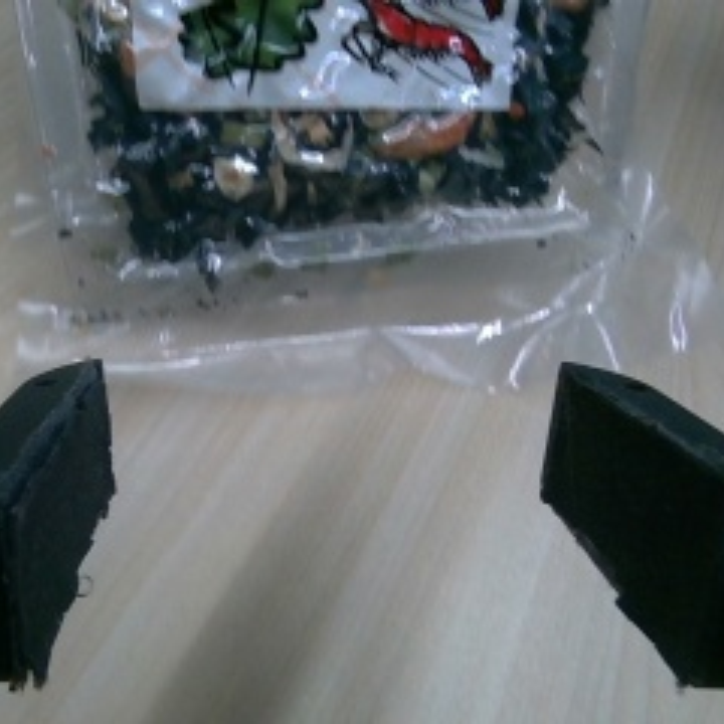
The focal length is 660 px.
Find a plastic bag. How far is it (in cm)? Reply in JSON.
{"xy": [312, 245], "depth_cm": 20.7}
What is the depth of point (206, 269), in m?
0.201
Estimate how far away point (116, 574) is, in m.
0.151
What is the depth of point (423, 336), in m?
0.199
